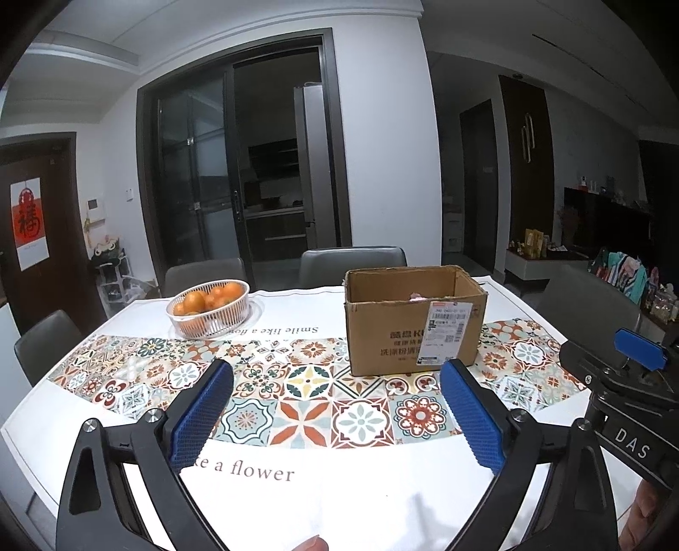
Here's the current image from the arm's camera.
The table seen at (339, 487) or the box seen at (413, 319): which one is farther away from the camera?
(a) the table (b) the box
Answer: b
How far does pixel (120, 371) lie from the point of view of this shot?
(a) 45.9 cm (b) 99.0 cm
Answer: a
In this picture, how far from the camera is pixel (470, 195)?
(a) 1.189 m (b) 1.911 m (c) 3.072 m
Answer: c
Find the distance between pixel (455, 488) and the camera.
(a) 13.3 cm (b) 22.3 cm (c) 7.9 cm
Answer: b
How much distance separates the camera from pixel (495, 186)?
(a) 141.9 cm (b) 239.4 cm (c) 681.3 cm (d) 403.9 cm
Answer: b
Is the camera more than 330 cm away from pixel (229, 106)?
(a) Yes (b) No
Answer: b
